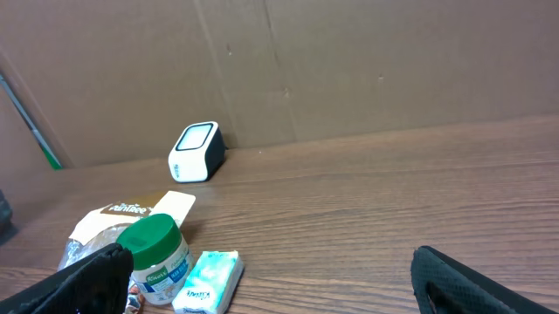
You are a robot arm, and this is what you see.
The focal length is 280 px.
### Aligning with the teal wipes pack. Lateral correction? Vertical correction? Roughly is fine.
3 in to the left, then 7 in down

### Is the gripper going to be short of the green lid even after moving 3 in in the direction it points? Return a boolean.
true

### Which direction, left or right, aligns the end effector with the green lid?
left

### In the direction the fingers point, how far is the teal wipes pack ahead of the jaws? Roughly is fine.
roughly 5 in

